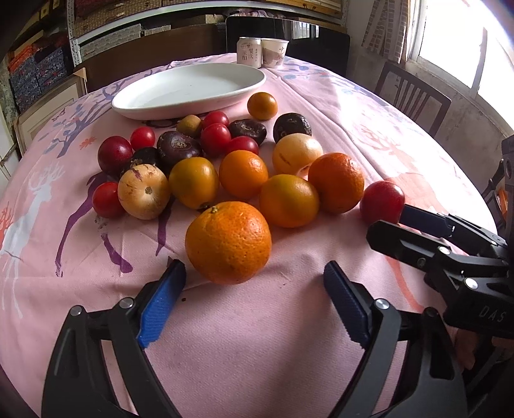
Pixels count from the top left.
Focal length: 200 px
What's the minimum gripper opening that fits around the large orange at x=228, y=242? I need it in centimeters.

roughly 4.4 centimeters

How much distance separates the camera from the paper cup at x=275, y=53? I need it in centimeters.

roughly 38.0 centimeters

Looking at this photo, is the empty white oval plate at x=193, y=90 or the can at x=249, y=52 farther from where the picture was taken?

the can

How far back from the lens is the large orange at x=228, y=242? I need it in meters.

roughly 0.088 meters

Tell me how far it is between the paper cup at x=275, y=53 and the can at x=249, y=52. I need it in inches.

roughly 2.7 inches

